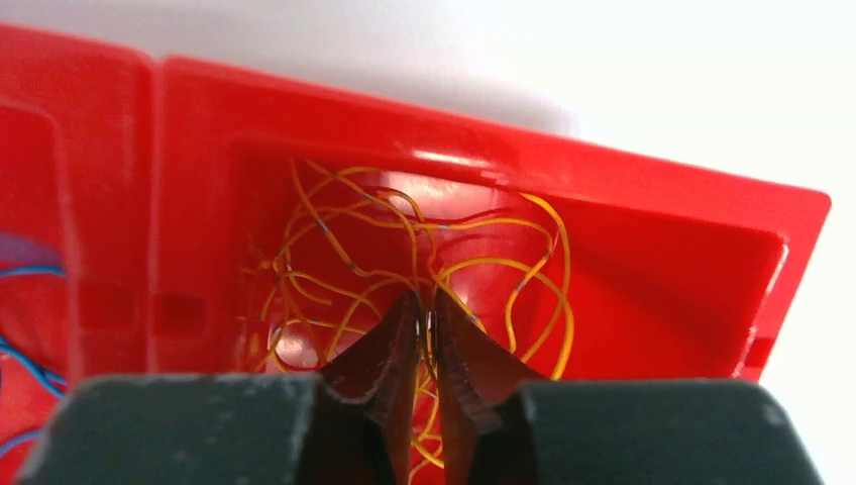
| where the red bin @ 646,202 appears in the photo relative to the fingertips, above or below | above |
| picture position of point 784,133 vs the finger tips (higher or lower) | higher |
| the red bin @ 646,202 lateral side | right |
